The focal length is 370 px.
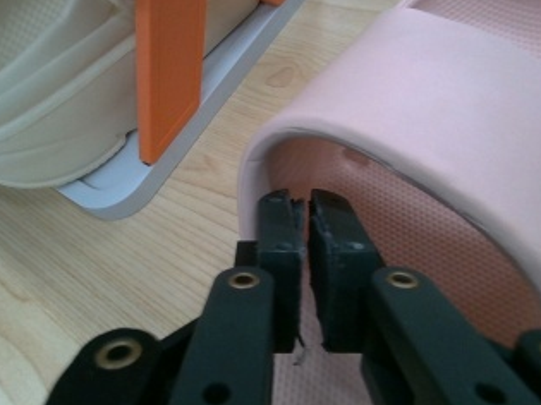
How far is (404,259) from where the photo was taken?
0.118 m

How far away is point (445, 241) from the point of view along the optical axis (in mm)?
114

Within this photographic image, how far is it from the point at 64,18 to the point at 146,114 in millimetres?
43

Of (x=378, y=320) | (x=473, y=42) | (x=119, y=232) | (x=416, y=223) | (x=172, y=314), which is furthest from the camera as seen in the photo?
(x=119, y=232)

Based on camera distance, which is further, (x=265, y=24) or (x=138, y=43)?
(x=265, y=24)

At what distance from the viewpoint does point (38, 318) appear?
0.159 m

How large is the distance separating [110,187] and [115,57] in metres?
0.055

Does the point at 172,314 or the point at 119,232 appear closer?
the point at 172,314

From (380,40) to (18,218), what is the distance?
0.184m

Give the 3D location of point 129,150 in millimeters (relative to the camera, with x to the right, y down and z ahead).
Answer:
(-65, -24, 173)

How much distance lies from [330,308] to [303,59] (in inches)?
5.88

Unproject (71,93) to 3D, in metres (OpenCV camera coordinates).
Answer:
(-0.077, -0.042, 0.143)

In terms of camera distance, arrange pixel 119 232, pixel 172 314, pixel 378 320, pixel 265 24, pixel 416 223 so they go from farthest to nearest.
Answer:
pixel 265 24 > pixel 119 232 > pixel 172 314 > pixel 416 223 > pixel 378 320

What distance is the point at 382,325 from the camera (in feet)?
0.215

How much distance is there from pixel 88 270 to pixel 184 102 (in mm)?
85

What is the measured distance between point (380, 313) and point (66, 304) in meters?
0.144

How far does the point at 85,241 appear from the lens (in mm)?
171

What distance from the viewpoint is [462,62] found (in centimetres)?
8.8

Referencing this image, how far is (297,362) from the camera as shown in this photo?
0.375 ft

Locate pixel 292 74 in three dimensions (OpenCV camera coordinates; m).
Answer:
(0.011, -0.065, 0.189)

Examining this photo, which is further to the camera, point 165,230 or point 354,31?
point 354,31

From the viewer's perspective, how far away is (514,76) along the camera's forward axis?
0.087 meters

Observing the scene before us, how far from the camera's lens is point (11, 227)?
0.601 feet
